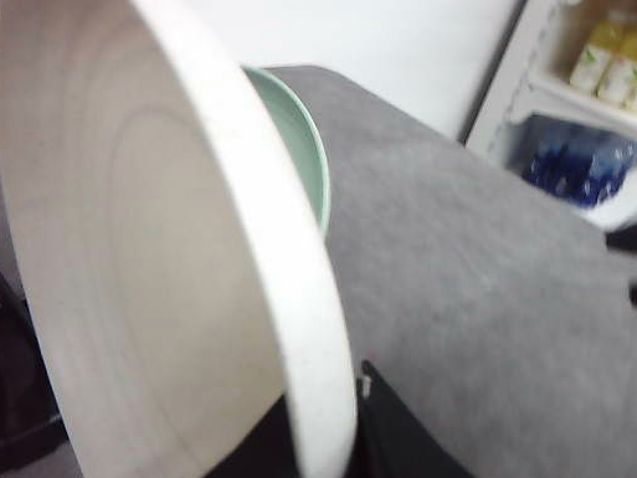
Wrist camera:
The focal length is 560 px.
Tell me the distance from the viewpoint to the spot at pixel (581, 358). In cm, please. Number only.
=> 53.3
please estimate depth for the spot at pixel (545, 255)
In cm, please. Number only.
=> 67.9
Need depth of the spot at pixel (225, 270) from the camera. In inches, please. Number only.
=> 6.1
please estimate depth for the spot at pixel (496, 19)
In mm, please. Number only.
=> 1357
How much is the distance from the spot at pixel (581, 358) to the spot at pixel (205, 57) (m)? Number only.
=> 0.541
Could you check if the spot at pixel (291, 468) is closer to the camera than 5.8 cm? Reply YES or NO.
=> NO
